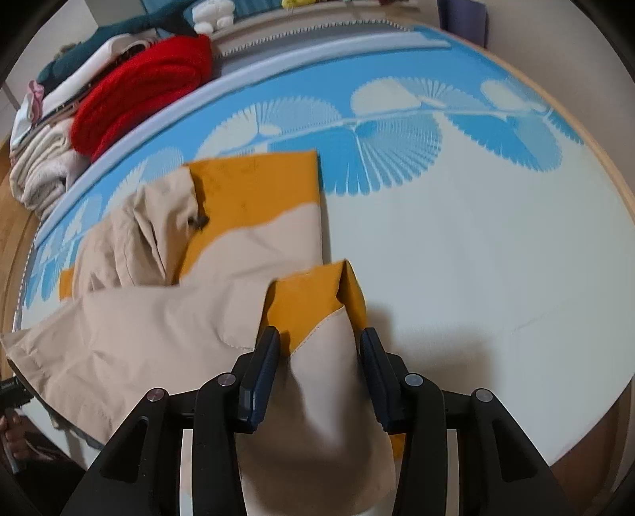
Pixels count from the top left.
<question>Would you say pixel <410, 345> or pixel <180, 244> is farther from the camera?</question>
<answer>Pixel <180, 244></answer>
<question>If I'm looking through this camera, how far away is pixel <409, 302> in cm?</question>
<answer>20.7 cm</answer>
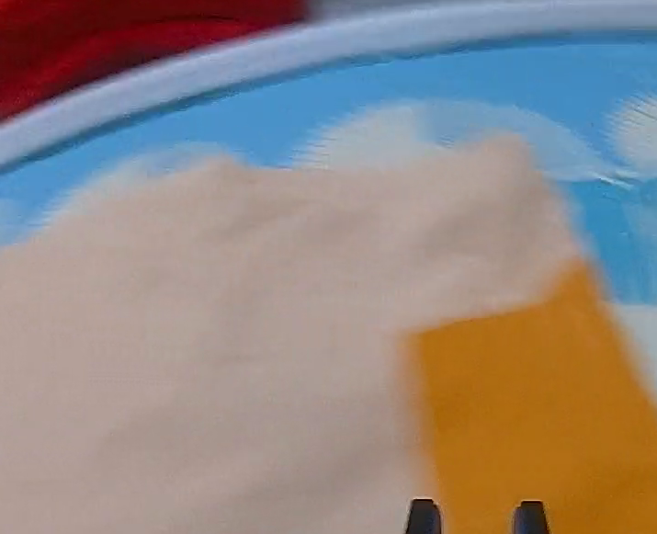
<question>Would you say pixel <570, 172> or pixel <623, 94> is farther from the camera?</question>
<answer>Pixel <623, 94></answer>
<question>If I'm looking through this camera, how far away is pixel <119, 5> in cm?</question>
<answer>76.3 cm</answer>
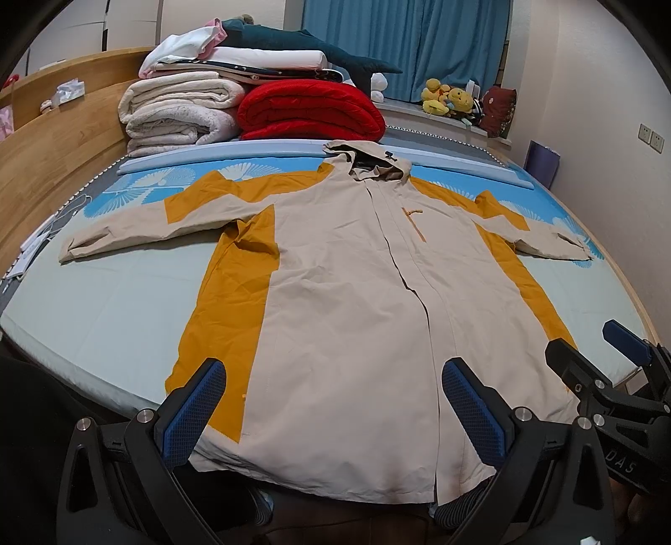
<question>Would you say pixel <356, 371> or pixel <447, 227> is farther from the camera?</question>
<answer>Pixel <447, 227></answer>
<question>If I'm looking through this camera, how far away is pixel <318, 214> in cm?</question>
<answer>49.1 cm</answer>
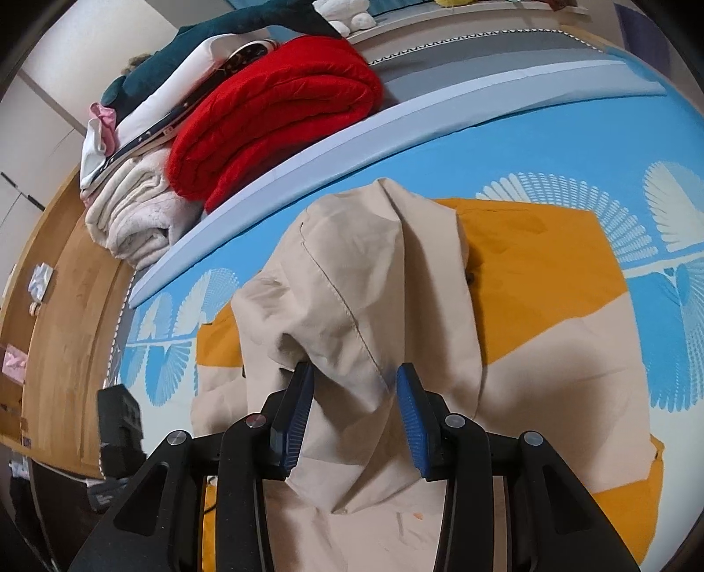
<question>Would you say pixel <583, 355> or pixel <147, 241> is farther from the camera?</question>
<answer>Pixel <147, 241></answer>
<question>If I'm looking through this camera, how far away is pixel <472, 453> in cm?</question>
<answer>6.3 cm</answer>
